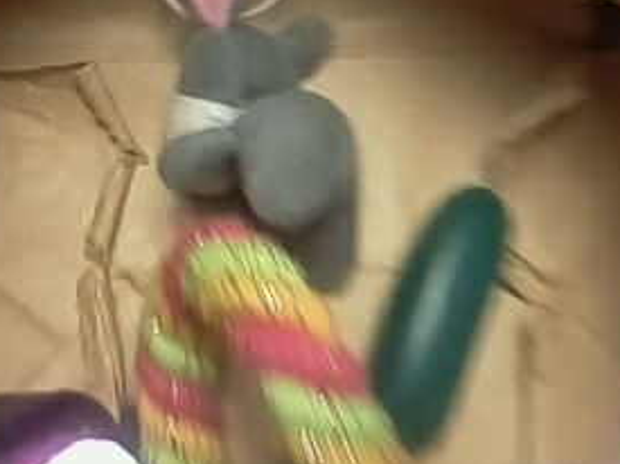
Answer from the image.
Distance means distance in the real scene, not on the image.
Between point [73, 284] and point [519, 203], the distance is 5 inches.
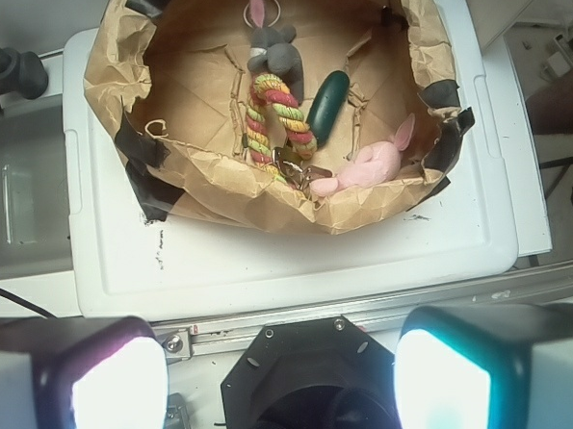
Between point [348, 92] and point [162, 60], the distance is 7 inches.
